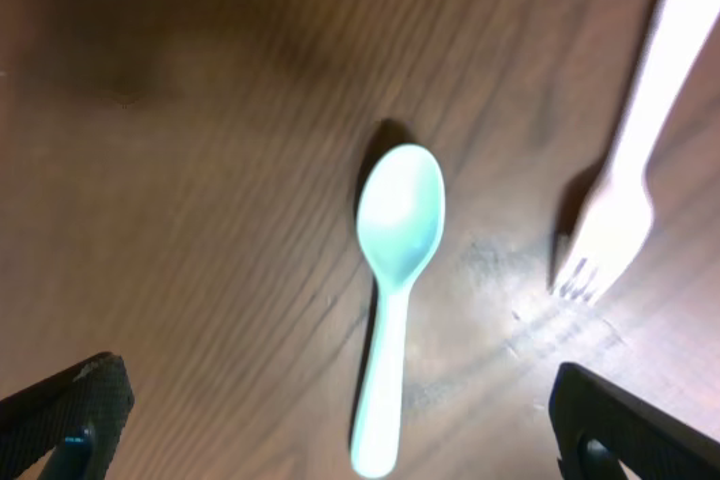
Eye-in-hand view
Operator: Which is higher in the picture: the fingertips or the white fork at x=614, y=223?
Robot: The white fork at x=614, y=223.
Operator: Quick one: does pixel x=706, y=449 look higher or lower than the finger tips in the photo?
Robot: Lower.
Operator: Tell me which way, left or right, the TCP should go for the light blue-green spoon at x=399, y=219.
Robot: right
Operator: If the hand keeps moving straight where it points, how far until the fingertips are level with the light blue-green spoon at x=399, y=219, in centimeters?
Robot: 8.6
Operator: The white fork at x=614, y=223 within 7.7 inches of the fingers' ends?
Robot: Yes.
